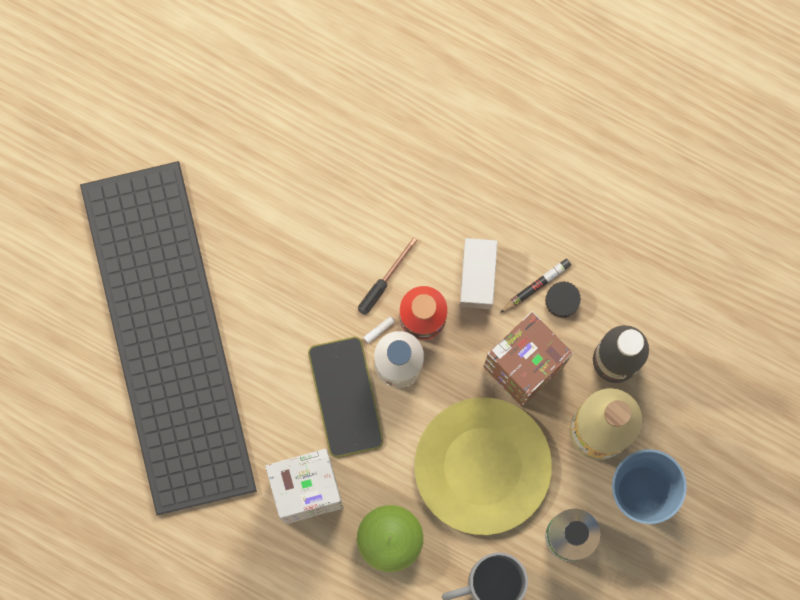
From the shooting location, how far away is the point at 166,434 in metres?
3.605

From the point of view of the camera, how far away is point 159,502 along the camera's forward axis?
359.9 cm

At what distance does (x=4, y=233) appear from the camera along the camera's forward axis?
365.1 centimetres

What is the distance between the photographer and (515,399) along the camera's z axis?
3.615 m

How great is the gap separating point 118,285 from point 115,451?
211 millimetres

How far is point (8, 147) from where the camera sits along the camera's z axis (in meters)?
3.663

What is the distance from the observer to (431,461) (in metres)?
3.608

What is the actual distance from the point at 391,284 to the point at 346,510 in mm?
293

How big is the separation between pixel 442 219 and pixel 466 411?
0.249m

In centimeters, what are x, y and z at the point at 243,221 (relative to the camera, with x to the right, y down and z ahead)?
(-20.0, -10.0, 365.3)

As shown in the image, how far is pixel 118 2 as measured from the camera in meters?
3.685

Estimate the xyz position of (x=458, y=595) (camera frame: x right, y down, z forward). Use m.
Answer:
(0.072, 0.362, 3.503)

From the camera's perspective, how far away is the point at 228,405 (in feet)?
11.842

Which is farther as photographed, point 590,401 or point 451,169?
point 451,169

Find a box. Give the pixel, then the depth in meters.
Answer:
[304,486], 3.405 meters

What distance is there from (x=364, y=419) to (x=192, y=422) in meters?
0.217

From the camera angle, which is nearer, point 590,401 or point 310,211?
point 590,401
